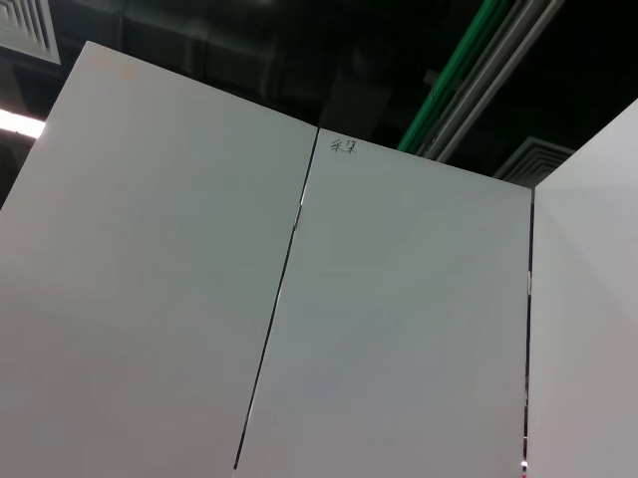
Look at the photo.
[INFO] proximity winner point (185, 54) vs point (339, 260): point (339, 260)
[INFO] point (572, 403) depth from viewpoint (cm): 79.6
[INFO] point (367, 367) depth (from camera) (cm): 84.6
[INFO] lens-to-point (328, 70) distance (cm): 235.2
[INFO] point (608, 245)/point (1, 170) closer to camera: point (608, 245)
